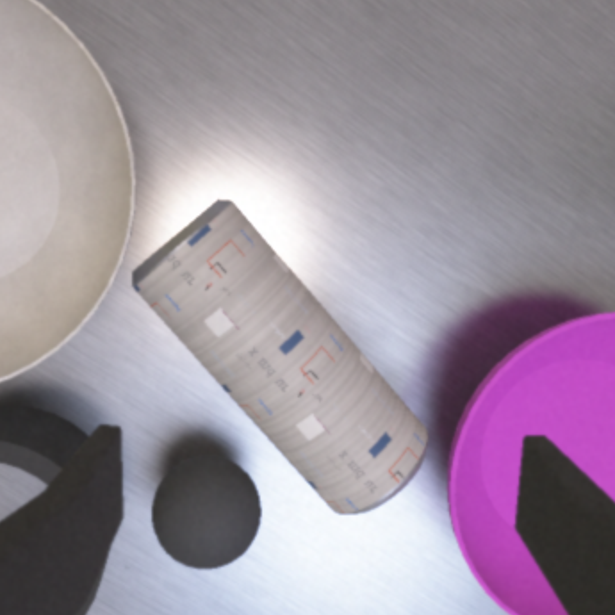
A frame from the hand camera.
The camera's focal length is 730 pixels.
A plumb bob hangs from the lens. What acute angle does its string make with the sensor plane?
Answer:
79°
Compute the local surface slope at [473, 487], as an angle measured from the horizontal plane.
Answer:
42°
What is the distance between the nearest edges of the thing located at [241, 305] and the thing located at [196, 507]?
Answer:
1.7 centimeters
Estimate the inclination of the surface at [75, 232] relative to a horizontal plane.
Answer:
32°
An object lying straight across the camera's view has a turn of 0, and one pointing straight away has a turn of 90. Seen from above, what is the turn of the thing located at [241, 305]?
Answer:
50°
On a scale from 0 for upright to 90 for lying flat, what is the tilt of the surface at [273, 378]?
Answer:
76°
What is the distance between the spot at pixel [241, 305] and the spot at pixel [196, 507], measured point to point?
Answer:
8.3 centimeters
